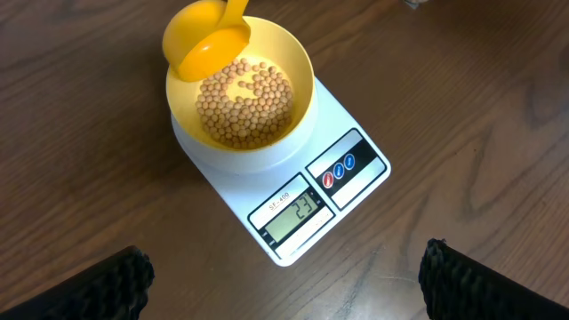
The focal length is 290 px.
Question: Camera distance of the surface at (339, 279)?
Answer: 0.283 m.

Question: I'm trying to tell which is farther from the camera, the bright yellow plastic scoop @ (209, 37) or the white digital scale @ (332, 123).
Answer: The white digital scale.

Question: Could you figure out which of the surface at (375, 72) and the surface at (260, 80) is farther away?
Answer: The surface at (375, 72).

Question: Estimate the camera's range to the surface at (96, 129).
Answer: 0.302 m.

